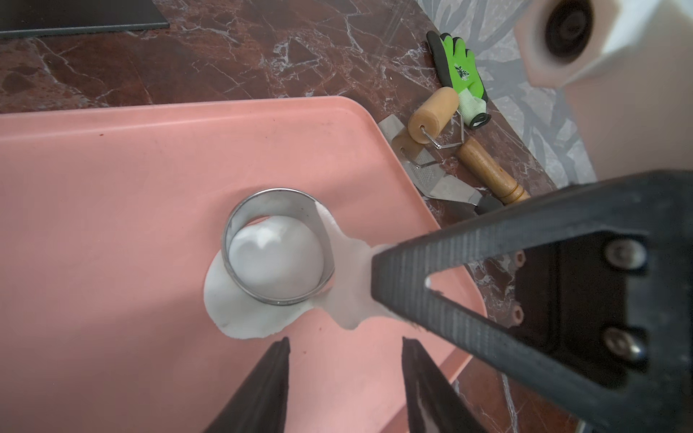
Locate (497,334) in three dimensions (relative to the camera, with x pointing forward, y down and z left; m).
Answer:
(0.067, 0.031, -0.042)

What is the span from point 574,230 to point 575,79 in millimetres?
57

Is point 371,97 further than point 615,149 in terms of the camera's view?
Yes

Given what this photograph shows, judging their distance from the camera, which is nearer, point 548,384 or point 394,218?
point 548,384

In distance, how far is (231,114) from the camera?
0.708 ft

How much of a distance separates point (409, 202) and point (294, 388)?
0.185m

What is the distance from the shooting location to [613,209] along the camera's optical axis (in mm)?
61

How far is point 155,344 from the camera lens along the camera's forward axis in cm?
13.3

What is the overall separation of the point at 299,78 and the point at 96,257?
0.782 ft

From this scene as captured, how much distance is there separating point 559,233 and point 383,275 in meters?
0.049

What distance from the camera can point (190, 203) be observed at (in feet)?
0.562

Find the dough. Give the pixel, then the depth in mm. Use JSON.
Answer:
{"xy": [259, 318], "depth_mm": 157}

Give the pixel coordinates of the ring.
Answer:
[270,204]

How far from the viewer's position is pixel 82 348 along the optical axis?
0.121 metres

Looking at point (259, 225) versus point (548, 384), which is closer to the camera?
point (548, 384)

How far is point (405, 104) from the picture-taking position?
34.7cm

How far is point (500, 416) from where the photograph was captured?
20.0 centimetres

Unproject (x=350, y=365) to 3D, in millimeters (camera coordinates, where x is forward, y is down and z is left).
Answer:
(168, 97, -4)

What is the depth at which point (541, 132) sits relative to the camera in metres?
0.484
